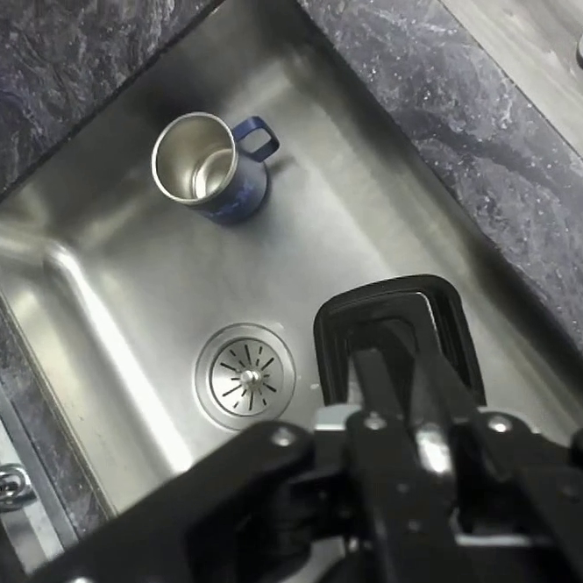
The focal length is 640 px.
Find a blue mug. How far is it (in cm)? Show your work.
Pixel: (224, 182)
Opposite edges: (155, 147), (267, 178)
Apparent size = sqrt((267 - 155)^2 + (178 - 147)^2) = 116 px
True size ≈ 12.2 cm
Depth = focal length * true size / apparent size = 640 * 12.2 / 116 = 67.3 cm
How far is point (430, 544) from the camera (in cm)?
8.5
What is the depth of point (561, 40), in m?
1.29
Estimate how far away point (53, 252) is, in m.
0.76
